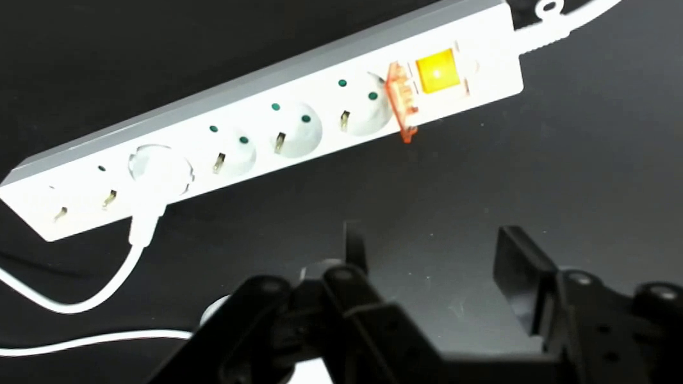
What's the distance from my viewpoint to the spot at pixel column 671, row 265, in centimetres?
37.9 centimetres

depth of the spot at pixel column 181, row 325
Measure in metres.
0.444 metres

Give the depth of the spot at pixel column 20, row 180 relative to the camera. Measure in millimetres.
305 millimetres

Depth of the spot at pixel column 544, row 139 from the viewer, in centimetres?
31.0 centimetres

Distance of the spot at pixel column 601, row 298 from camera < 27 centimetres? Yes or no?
Yes

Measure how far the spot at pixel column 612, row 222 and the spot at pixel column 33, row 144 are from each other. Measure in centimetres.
41.9 centimetres

